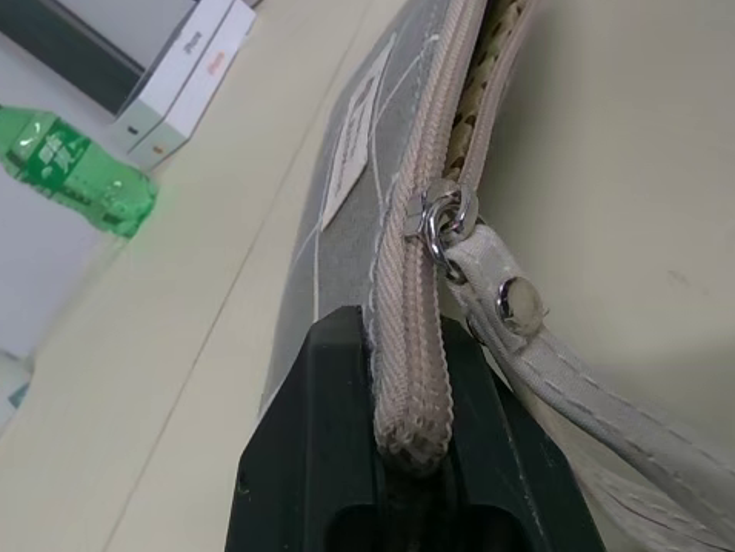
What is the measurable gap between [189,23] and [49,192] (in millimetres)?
208

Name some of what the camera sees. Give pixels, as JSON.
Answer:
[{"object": "pull cord", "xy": [601, 409]}]

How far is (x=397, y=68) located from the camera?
0.146 m

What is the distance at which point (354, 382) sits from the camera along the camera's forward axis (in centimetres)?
7.0

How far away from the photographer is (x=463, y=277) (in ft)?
0.253

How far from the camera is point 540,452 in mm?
64

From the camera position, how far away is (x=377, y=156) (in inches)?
5.30

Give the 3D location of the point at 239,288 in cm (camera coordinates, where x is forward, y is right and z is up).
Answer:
(27.9, -6.0, -0.6)

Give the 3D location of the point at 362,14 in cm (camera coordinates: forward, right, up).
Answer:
(36.0, -0.4, 15.5)

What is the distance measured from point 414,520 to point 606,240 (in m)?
0.092

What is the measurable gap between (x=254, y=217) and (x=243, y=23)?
34.8 cm

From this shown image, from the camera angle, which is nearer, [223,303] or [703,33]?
[703,33]

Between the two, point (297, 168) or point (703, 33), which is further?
point (297, 168)

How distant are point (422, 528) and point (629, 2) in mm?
170

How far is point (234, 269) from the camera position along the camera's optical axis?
0.967 ft

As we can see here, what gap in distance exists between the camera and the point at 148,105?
0.501 m

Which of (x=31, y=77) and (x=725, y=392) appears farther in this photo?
(x=31, y=77)

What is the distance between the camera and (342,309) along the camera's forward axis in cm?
8.8
